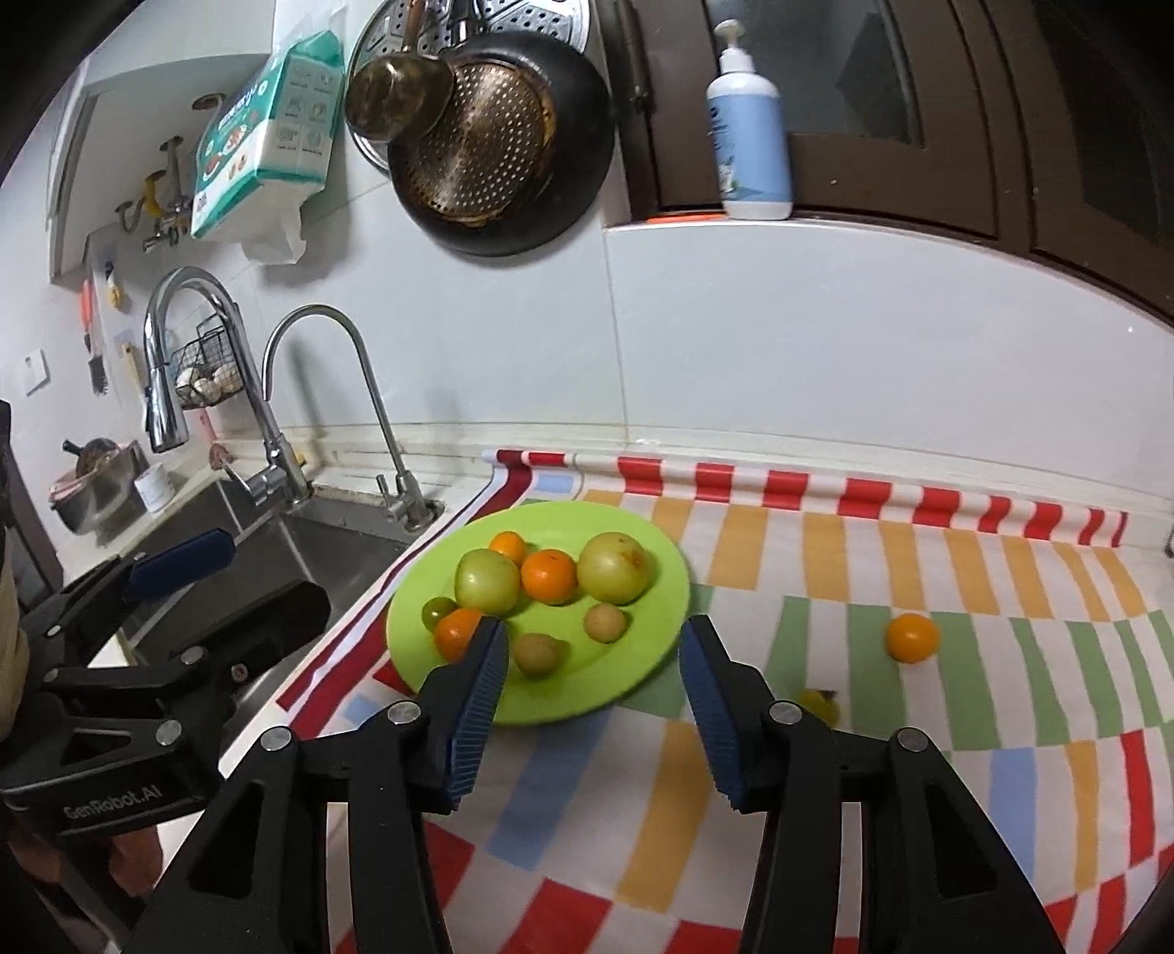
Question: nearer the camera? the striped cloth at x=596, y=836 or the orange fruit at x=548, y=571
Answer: the striped cloth

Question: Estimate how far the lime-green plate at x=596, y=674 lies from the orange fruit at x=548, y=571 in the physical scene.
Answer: approximately 0.082 m

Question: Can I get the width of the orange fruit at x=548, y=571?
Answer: approximately 0.039 m

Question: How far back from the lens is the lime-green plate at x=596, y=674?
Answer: approximately 0.256 m

